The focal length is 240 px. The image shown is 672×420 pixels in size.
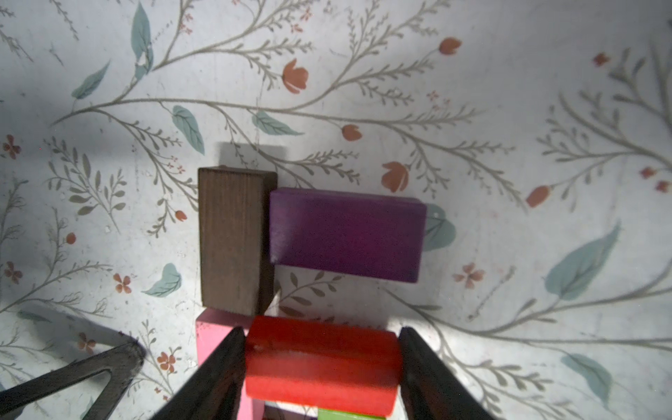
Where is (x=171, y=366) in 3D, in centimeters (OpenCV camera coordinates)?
(-9.0, 8.8, 13.8)

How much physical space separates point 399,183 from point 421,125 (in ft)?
0.07

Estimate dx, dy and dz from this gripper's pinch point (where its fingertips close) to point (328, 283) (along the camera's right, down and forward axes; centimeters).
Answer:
(0.1, -1.7, 1.5)

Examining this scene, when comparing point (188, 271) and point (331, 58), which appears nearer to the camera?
point (331, 58)

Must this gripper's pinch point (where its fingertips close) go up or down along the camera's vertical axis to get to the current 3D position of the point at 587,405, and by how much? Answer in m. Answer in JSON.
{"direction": "down", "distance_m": 0.027}

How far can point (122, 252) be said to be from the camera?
0.13m

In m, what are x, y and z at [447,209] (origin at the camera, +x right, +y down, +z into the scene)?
(0.049, 0.001, 0.095)

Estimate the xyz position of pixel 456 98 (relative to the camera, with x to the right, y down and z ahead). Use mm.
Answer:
(49, -37, 88)

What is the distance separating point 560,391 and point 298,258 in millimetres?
123

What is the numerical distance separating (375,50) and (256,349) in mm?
116

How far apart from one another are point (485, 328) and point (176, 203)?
0.15m

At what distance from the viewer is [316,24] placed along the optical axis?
0.301ft

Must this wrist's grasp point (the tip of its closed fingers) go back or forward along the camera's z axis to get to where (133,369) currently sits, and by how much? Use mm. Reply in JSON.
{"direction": "forward", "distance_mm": 35}

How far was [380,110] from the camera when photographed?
0.305 feet

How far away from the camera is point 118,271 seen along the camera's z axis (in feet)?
0.43

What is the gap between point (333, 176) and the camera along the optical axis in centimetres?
10.1

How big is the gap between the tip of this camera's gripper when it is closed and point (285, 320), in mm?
19

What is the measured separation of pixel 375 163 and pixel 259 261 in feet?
0.20

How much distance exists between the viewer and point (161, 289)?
0.422 feet

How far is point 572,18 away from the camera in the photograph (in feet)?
0.26

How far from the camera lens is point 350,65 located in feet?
0.30

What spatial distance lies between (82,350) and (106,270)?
6.3cm

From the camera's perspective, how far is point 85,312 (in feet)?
0.47

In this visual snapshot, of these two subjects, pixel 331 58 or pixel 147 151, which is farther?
pixel 147 151
